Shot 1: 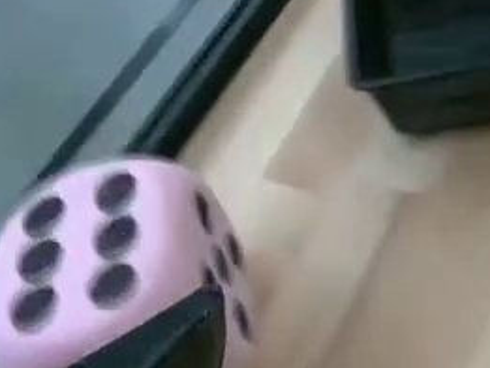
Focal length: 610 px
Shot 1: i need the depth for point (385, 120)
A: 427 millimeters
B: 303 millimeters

B: 303 millimeters

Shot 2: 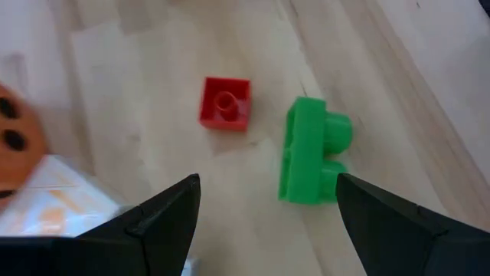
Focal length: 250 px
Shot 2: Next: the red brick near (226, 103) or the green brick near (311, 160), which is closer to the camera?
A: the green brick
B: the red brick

A: the green brick

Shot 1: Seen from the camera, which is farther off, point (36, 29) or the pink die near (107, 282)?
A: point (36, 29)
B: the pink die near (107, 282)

A: point (36, 29)

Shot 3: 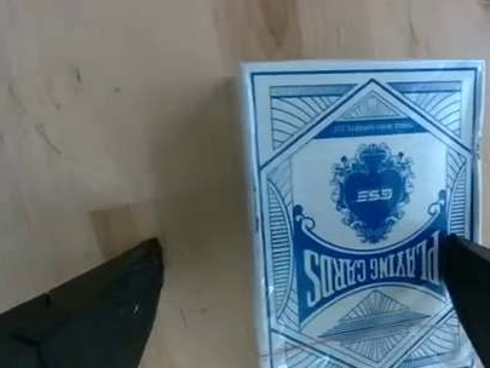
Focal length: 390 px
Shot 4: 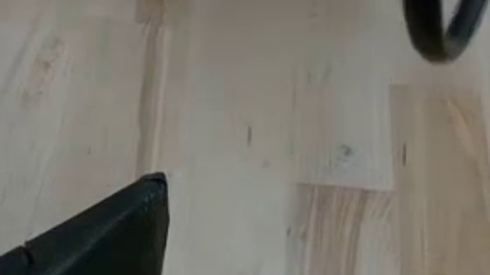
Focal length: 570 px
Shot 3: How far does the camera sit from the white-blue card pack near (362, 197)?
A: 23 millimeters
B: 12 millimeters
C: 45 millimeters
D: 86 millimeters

D: 86 millimeters

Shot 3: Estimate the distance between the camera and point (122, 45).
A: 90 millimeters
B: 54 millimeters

A: 90 millimeters

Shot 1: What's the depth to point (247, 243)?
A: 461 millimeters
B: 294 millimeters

B: 294 millimeters

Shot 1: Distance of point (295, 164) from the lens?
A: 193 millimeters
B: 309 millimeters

B: 309 millimeters

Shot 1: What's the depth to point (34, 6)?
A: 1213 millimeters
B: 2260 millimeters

B: 2260 millimeters

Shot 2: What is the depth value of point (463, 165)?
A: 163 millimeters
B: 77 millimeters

A: 163 millimeters

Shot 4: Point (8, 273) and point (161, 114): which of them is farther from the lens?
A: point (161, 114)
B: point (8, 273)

A: point (161, 114)

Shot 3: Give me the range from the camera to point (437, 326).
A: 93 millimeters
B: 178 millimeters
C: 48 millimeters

A: 93 millimeters

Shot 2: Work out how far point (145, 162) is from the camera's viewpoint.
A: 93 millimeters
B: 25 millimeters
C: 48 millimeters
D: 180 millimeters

D: 180 millimeters

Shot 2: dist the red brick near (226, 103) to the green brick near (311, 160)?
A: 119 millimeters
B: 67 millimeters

B: 67 millimeters

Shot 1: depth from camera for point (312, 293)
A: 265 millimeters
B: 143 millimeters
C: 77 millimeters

A: 265 millimeters

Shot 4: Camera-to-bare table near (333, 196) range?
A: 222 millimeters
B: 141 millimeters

A: 222 millimeters

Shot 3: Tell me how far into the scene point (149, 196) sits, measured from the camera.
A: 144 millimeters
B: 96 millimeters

B: 96 millimeters

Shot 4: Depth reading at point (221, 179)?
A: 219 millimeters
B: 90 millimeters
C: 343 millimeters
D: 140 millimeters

A: 219 millimeters

